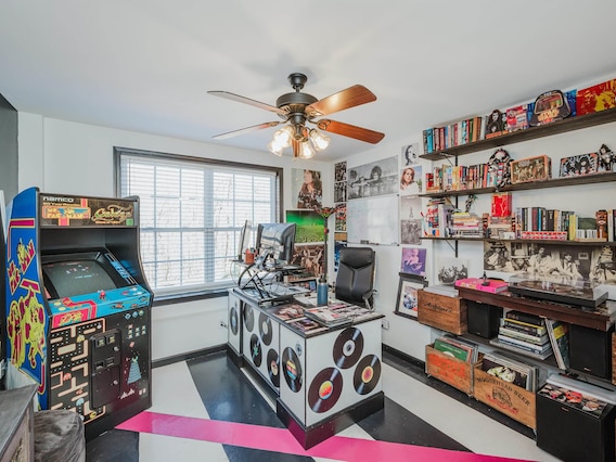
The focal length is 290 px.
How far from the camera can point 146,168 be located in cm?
336

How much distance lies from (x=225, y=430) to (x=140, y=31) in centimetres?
265

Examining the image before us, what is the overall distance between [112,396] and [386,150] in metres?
3.62

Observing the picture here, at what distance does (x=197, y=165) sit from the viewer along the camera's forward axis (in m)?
3.61

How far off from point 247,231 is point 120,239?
3.70 ft

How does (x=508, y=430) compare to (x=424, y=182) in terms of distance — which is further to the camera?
(x=424, y=182)

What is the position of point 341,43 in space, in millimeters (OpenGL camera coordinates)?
(192, 1056, -1626)

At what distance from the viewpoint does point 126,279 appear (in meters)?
2.56

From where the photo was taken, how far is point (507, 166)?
2392 millimetres

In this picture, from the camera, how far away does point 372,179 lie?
3.82 m

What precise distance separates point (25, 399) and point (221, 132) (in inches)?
102

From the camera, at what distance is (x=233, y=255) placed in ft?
12.7

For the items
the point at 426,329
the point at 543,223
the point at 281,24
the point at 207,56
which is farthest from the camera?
the point at 426,329

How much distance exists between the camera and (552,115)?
2054mm

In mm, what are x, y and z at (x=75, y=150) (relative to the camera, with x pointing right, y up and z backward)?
(-2257, 789, -2948)

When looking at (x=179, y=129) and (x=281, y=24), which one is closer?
(x=281, y=24)

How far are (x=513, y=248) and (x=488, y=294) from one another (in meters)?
0.51

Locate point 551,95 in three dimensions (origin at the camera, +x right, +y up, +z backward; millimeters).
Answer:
(1815, 1004, -2060)

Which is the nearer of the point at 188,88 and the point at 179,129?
the point at 188,88

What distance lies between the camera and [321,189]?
14.8 ft

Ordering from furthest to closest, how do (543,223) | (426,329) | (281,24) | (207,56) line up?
(426,329), (543,223), (207,56), (281,24)

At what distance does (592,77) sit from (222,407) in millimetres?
3773

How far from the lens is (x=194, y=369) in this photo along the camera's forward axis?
10.4 ft
